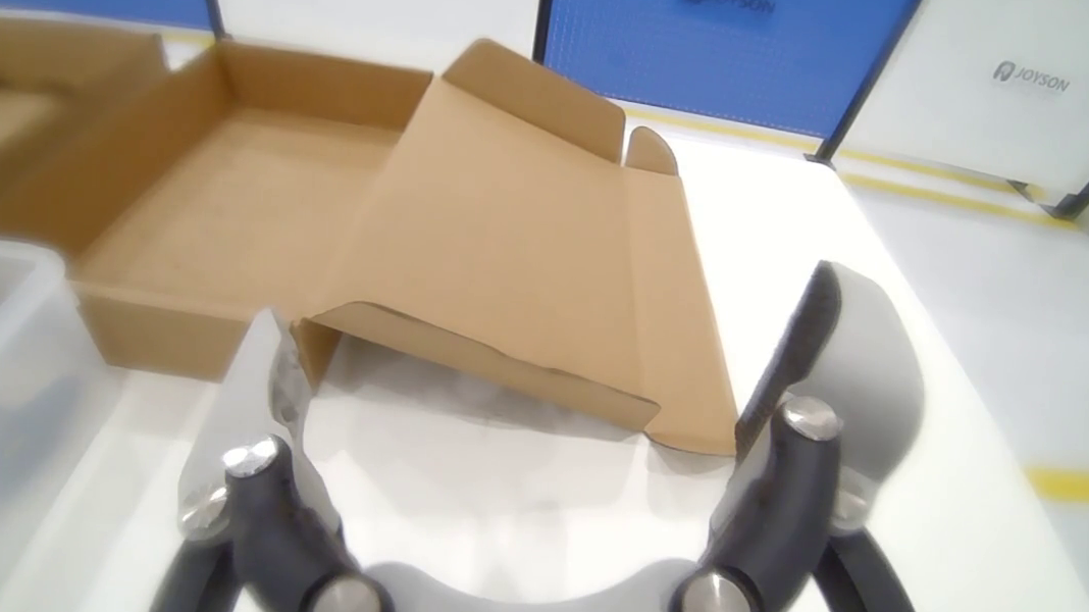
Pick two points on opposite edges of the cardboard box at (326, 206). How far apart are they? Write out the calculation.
Physical span ≈ 48.9 cm
Endpoints: (41, 164), (699, 262)
Apparent span = √((699 - 41)² + (262 - 164)²) = 665 px
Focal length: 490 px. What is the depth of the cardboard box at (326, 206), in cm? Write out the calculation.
Distance from the camera = focal length · physical span / apparent span = 490 · 48.9 / 665 = 36.0 cm
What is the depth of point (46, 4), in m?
2.165
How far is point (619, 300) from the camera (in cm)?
36.2
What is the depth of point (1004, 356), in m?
1.712
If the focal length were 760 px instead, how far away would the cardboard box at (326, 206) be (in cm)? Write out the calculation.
Distance from the camera = focal length · physical span / apparent span = 760 · 48.9 / 665 = 55.9 cm
